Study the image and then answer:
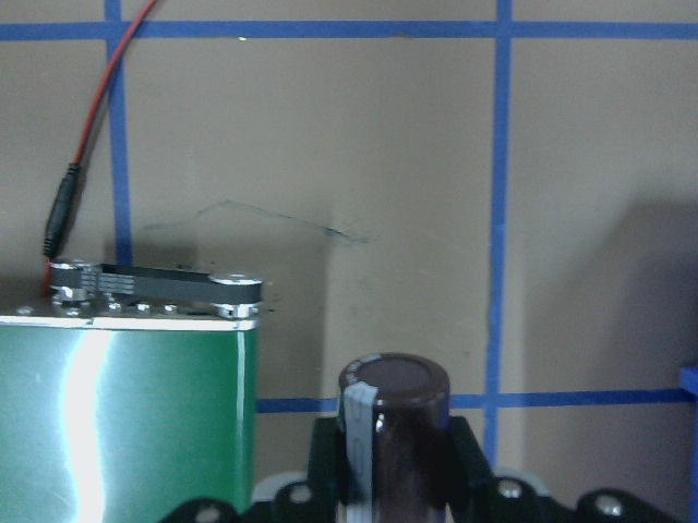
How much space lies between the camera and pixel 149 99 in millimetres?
303

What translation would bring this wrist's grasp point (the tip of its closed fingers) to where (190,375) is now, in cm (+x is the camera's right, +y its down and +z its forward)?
(-9.4, -0.1, 9.3)

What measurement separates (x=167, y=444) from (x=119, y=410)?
0.03 metres

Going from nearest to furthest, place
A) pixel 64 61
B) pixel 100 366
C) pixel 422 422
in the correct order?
pixel 422 422 < pixel 100 366 < pixel 64 61

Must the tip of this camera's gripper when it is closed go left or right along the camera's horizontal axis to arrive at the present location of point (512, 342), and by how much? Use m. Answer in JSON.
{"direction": "right", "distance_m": 0.092}

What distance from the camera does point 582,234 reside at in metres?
0.33

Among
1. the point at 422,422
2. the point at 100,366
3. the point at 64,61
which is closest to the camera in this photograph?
the point at 422,422

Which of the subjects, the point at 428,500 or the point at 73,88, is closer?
the point at 428,500

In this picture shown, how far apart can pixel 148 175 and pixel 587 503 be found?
0.29m

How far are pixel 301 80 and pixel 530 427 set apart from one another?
0.27m

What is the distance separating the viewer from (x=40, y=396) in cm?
25.1

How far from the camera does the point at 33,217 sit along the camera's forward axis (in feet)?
1.01

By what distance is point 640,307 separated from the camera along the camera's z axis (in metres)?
0.33

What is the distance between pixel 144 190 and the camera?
31.0 cm

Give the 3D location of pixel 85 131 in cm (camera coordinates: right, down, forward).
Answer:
(-16.3, -7.7, 30.4)

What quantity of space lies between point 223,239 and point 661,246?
11.15 inches

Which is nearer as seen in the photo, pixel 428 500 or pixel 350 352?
pixel 428 500

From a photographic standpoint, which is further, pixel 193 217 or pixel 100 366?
pixel 193 217

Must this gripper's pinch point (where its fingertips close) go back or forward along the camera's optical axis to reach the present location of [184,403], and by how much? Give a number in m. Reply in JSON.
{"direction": "forward", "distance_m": 0.095}

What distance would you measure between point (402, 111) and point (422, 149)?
0.086 ft

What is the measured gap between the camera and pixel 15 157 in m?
0.30

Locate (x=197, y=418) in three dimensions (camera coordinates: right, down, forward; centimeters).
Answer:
(-8.0, 8.2, 25.6)

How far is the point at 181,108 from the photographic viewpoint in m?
0.30

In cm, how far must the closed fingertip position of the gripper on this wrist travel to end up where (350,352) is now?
16.9

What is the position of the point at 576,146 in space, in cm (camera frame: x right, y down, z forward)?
(13.9, -7.1, 31.8)

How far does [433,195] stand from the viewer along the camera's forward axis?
1.044 feet

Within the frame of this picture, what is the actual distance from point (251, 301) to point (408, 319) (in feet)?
0.38
